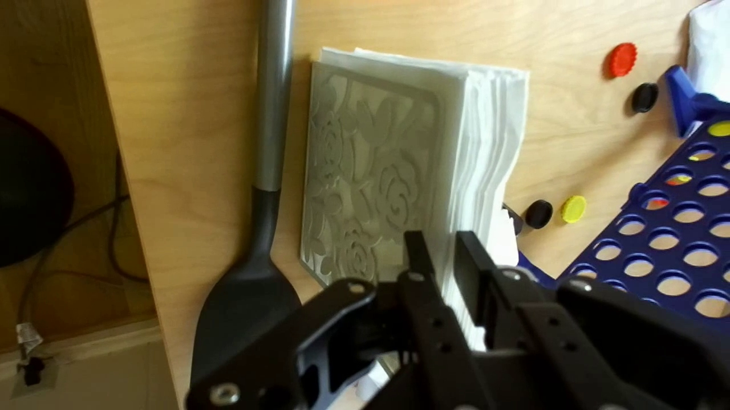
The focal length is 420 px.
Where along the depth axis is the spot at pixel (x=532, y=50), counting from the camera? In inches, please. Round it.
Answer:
It's 15in away.
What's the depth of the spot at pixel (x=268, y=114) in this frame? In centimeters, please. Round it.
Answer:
About 27cm.
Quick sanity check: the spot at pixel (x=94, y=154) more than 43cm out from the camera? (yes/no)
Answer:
yes
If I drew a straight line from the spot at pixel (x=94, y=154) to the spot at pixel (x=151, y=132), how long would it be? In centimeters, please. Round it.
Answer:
approx 78cm
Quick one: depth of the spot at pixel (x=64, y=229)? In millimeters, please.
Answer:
Roughly 911mm from the viewpoint.
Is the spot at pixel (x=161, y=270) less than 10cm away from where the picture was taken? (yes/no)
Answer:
no
